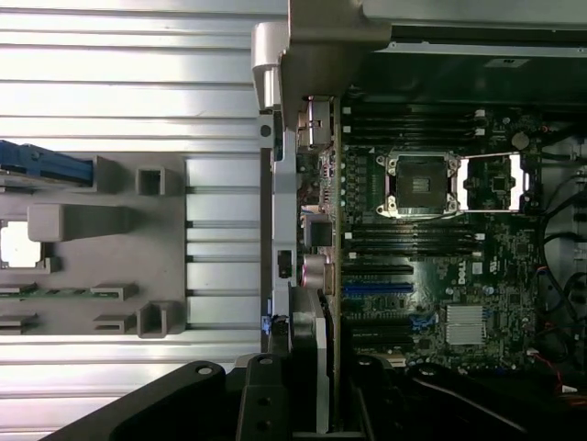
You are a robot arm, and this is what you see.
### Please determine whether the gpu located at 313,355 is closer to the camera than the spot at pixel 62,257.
yes

